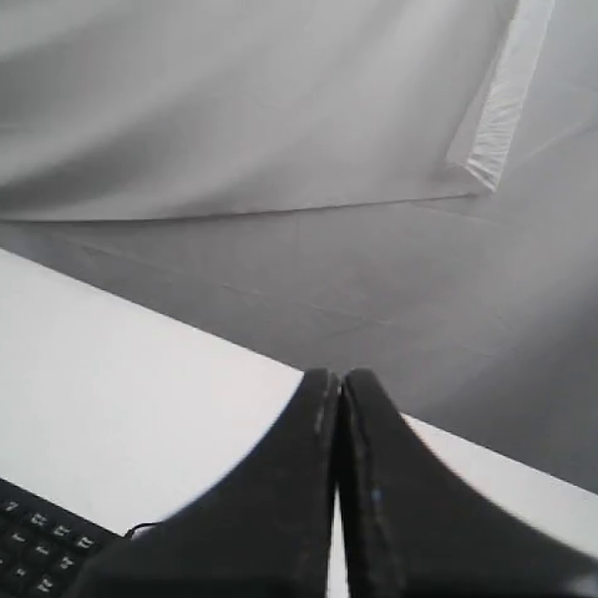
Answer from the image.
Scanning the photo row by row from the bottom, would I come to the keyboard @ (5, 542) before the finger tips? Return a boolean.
True

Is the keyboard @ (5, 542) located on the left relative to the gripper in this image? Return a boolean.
True

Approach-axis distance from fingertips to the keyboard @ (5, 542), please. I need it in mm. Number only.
218

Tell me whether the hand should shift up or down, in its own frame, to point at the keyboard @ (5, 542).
down

